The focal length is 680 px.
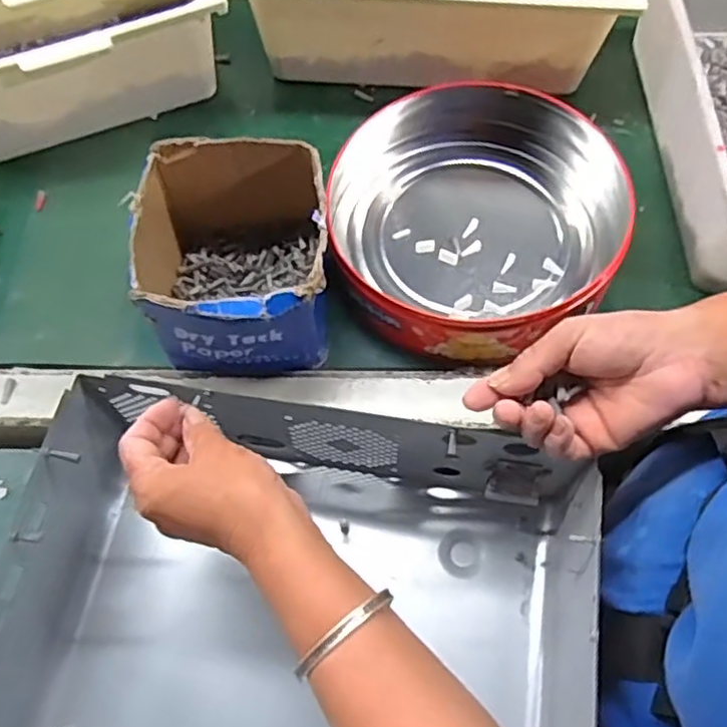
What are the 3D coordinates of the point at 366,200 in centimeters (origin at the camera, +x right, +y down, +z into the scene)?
(0.3, -14.2, 59.4)

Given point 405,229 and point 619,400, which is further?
point 405,229

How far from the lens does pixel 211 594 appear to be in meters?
0.470

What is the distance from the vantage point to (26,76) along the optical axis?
0.568 meters

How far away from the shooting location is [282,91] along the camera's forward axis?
703 millimetres

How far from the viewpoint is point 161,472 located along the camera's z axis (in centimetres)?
35.6

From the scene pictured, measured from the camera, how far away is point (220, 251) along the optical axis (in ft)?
1.962

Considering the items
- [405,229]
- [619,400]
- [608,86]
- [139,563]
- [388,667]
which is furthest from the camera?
[608,86]

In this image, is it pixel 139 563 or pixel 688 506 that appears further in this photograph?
pixel 139 563

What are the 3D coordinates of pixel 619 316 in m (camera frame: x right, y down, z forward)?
(0.135, -0.025, 0.359)

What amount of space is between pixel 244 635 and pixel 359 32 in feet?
1.696

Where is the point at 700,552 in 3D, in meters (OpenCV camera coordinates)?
(0.129, 0.072, 0.260)

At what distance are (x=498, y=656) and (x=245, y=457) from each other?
0.756 ft

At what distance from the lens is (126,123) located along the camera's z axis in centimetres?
67.1

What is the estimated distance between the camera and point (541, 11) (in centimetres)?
57.5

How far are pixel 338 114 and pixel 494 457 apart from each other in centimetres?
41.0

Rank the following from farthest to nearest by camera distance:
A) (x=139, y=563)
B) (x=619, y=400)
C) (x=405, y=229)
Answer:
(x=405, y=229), (x=139, y=563), (x=619, y=400)

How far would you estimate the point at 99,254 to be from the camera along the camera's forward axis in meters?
0.624

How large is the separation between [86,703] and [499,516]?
0.303 m

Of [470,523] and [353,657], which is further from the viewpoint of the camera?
[470,523]

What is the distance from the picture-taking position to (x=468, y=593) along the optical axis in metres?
0.467

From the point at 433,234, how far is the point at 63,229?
1.112ft

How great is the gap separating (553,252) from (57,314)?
0.432 meters
